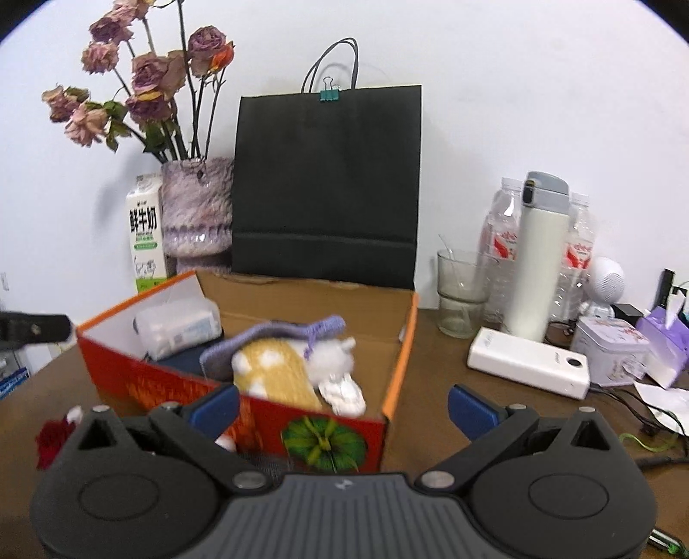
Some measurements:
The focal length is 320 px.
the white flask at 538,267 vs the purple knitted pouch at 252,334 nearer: The purple knitted pouch.
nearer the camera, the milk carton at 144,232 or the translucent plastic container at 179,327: The translucent plastic container.
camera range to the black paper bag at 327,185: 387mm.
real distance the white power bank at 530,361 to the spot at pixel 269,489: 340mm.
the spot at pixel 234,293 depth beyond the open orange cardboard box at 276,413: 253mm.
